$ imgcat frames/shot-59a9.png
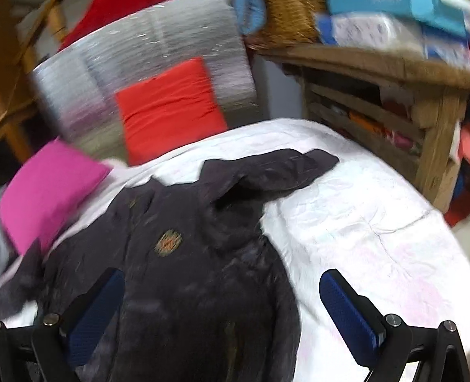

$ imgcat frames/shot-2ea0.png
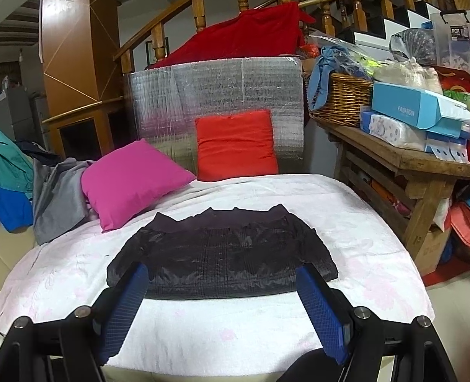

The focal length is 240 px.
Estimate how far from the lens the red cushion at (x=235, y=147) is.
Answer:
about 116.2 centimeters
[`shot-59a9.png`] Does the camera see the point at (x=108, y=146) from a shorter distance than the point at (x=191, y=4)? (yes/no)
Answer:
no
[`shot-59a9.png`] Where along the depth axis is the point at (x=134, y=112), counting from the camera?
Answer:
about 87.4 centimeters
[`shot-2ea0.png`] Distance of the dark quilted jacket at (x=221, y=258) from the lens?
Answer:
about 49.8 centimeters
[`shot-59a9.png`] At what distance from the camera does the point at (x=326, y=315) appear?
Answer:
about 24.6 centimeters
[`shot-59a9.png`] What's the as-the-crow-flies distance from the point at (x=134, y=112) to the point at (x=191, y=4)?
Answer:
about 52.5 centimeters
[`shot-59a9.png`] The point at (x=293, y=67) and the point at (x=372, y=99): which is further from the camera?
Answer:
the point at (x=293, y=67)
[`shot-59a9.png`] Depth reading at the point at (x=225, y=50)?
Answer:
about 87.5 centimeters
